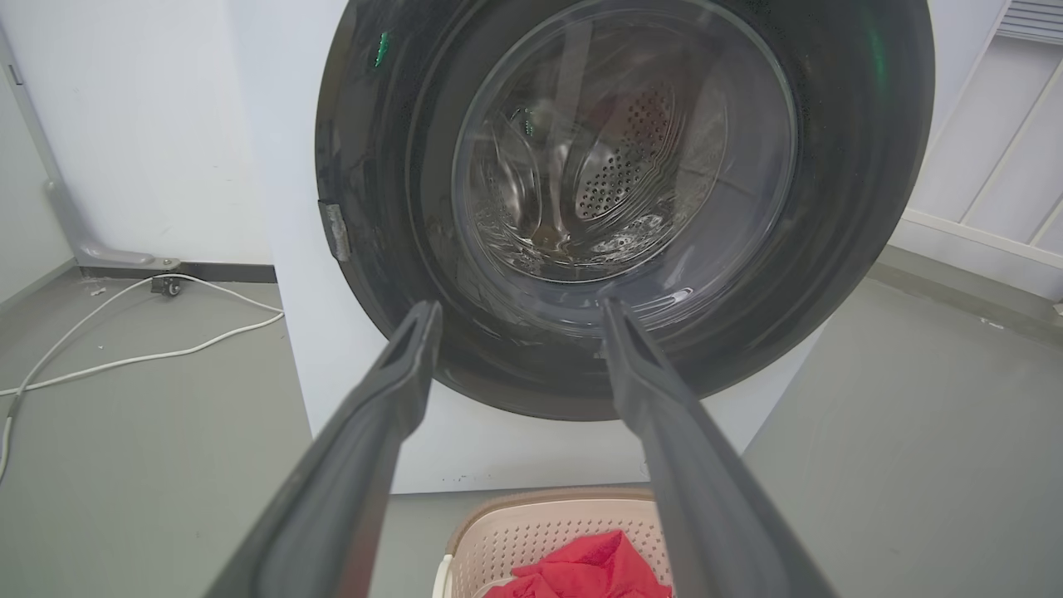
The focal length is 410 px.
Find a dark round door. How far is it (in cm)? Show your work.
Position in the image: (830, 208)
Endpoints: (320, 210), (902, 210)
Span in pixels = 902 - 320 = 582 px
Real span ≈ 50.0 cm
Depth = focal length × real span / span in pixels = 410 × 50.0 / 582 = 35.2 cm
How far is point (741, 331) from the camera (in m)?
0.43
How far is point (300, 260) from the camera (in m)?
0.37
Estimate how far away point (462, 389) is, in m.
0.43
